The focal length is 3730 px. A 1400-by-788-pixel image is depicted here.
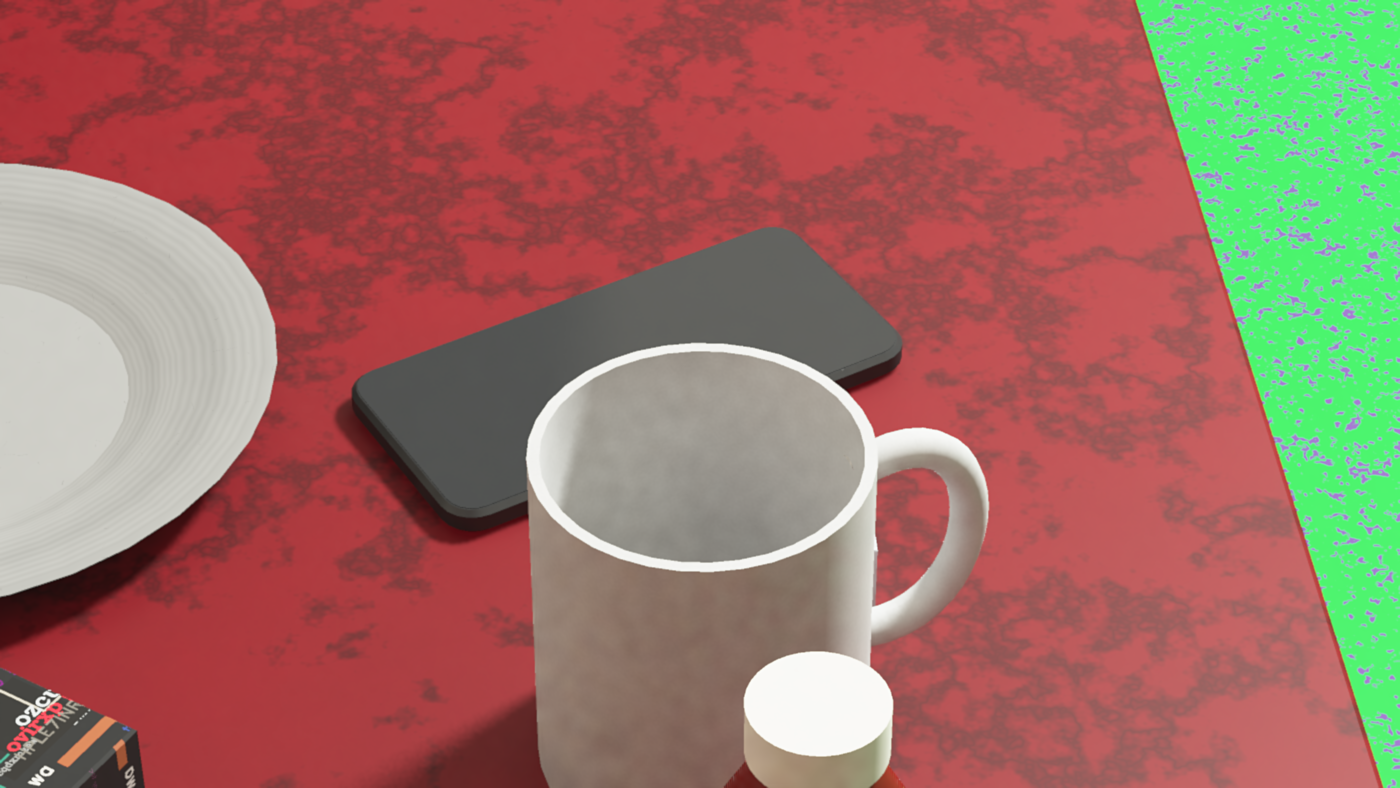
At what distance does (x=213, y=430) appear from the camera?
1053 mm

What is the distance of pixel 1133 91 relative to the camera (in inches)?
47.45

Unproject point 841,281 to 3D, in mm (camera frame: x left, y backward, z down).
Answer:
(-42, -1115, -34)

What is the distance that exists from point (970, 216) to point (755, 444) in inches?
8.47

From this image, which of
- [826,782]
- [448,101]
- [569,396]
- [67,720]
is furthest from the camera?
[448,101]

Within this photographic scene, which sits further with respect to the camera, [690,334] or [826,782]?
[690,334]

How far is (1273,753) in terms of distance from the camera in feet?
3.19

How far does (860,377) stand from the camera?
3.565 ft

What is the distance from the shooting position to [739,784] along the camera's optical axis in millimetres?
768

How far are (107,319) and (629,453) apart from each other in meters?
0.22

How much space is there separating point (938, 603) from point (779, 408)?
0.07 m

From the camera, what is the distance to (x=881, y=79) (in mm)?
1211

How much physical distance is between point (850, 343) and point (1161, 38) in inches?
60.34

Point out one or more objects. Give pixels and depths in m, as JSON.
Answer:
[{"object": "mug", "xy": [709, 496], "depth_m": 0.976}]

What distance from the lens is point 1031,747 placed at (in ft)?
3.20

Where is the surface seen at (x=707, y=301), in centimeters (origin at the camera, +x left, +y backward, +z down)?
(-0.2, -110.7, -2.7)

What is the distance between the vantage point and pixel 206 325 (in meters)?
1.09

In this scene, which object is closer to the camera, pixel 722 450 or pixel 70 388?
pixel 722 450
